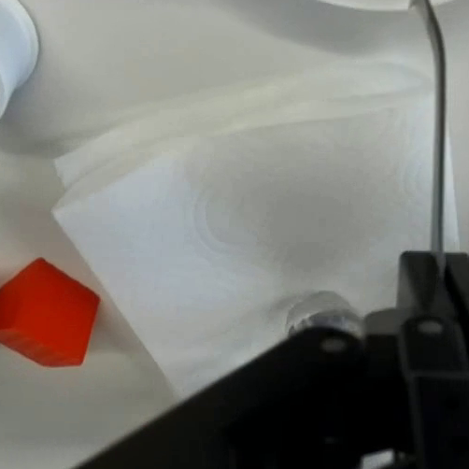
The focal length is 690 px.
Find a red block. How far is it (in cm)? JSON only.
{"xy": [44, 306], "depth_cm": 32.6}
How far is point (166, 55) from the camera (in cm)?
28.3
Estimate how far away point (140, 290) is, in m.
0.335
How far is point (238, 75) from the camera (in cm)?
29.5
